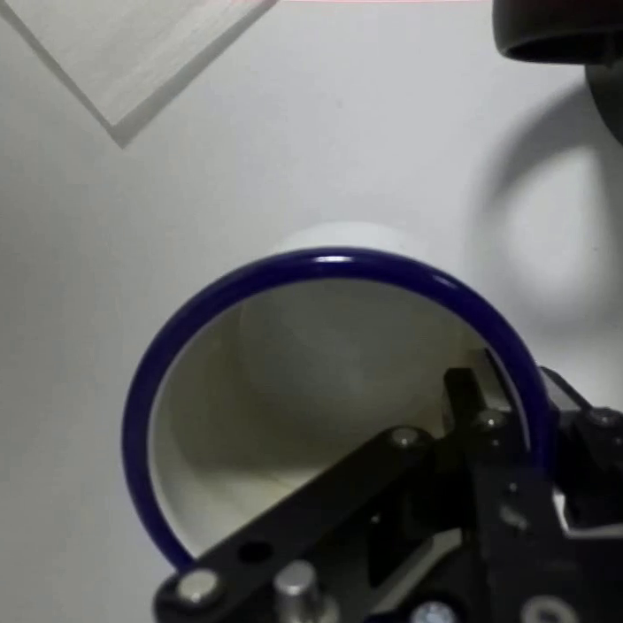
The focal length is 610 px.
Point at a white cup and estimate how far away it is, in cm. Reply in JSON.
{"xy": [299, 359], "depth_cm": 20.0}
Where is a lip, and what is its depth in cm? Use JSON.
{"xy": [362, 264], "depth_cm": 13.0}
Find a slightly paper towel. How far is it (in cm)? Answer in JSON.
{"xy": [122, 45], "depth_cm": 17.7}
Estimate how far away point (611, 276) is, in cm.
21.1
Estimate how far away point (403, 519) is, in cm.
11.3
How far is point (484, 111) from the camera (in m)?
0.192
